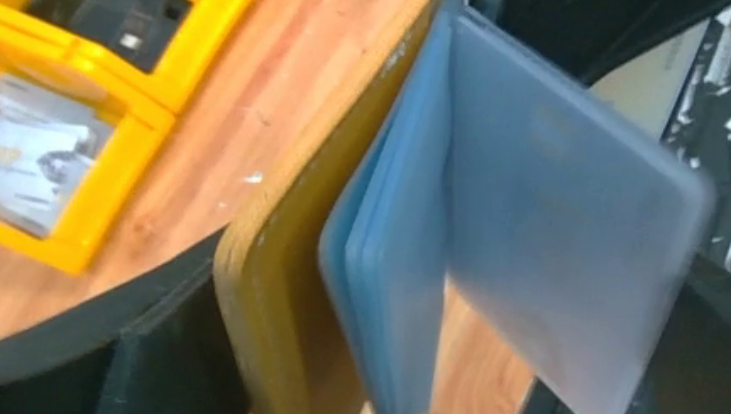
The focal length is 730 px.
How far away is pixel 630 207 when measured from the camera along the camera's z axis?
10.4cm

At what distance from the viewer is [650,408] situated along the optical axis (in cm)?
42.7

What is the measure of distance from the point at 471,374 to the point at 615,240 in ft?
1.171

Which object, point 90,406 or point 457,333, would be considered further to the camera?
point 457,333

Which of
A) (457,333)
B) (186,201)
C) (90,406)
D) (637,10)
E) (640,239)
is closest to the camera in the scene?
(90,406)

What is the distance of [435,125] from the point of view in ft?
0.382

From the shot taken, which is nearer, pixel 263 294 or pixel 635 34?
pixel 263 294

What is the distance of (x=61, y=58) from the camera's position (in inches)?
18.73

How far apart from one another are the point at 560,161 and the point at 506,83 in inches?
0.58

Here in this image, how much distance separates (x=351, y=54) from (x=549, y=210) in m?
0.434

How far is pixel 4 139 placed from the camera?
0.531 metres

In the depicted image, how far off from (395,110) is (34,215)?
0.460 m

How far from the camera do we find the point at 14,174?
20.55 inches

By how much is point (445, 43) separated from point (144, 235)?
1.418 ft

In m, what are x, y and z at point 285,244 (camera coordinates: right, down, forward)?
(-0.010, 0.005, 0.097)

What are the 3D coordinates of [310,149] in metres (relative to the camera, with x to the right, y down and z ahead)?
(-0.007, -0.008, 0.101)

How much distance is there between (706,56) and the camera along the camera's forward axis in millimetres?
493

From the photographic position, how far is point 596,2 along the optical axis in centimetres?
12.6

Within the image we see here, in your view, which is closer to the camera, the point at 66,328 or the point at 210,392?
the point at 66,328

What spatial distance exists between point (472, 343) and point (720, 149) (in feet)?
0.697

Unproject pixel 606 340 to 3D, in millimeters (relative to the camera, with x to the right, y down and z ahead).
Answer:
(42, 23, 126)

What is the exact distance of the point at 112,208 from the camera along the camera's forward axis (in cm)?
49.4

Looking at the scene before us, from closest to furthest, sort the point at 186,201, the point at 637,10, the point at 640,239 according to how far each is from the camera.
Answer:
the point at 640,239, the point at 637,10, the point at 186,201
